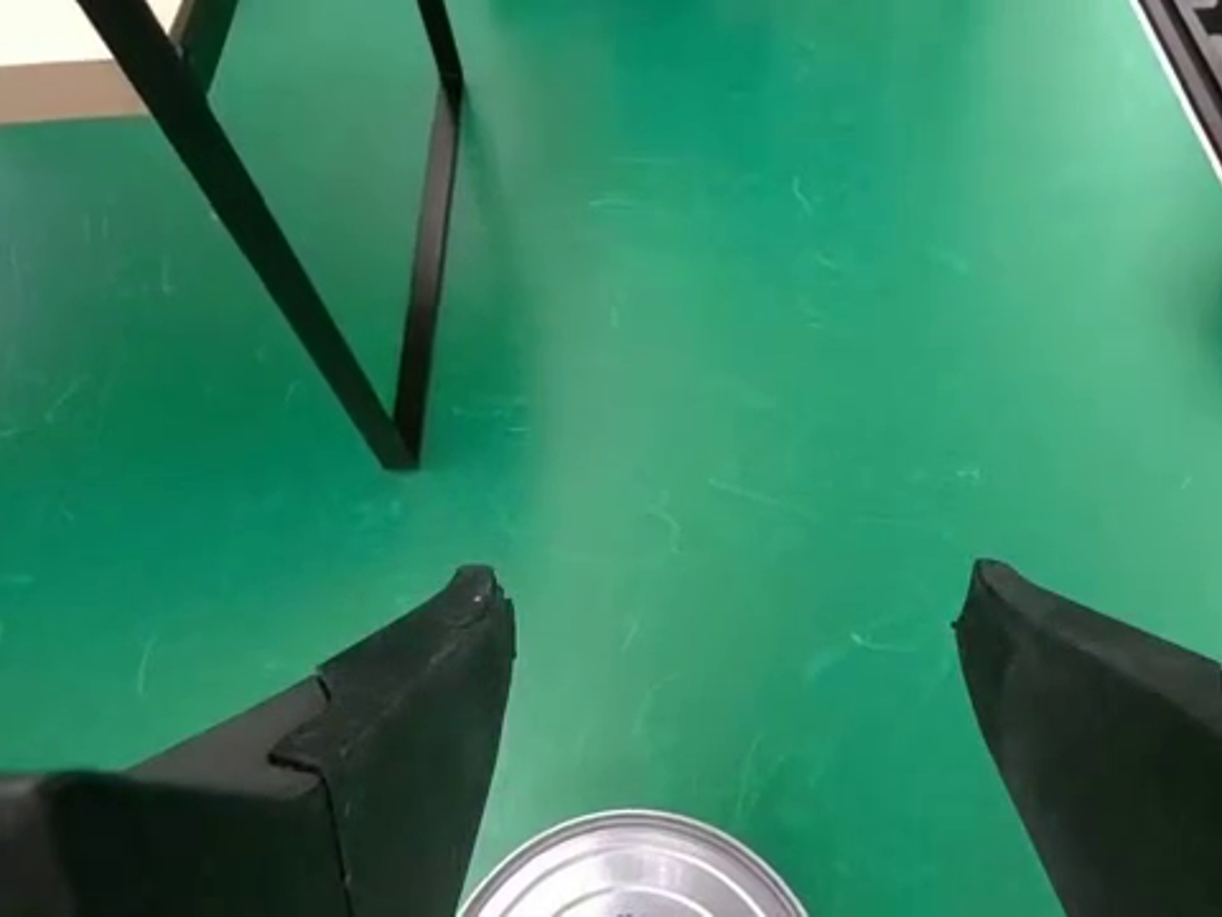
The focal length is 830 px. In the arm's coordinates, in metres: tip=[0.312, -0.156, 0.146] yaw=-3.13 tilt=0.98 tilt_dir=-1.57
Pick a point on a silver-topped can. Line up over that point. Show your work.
Silver-topped can: pixel (632, 869)
Spot straight below the gripper: (697, 835)
Offset right in the picture ≈ -0.016 m
Offset up in the picture ≈ -0.015 m
Picture right, in the arm's axes = (cos(yaw), sin(yaw)) = (cos(-3.13), sin(-3.13)) = (-1.000, -0.012)
Picture up, in the arm's axes = (-sin(yaw), cos(yaw)) = (0.012, -1.000)
Move = offset right * picture right + offset up * picture up = -0.016 * (-1.000, -0.012) + (-0.015) * (0.012, -1.000) = (0.016, 0.015) m
Goal = tip + move = (0.312, -0.156) + (0.016, 0.015) = (0.328, -0.141) m
Length of the move = sqrt(0.016^2 + 0.015^2) = 0.022 m
Already lined up (within 0.02 m)? 0.022 >= 0.02, so no
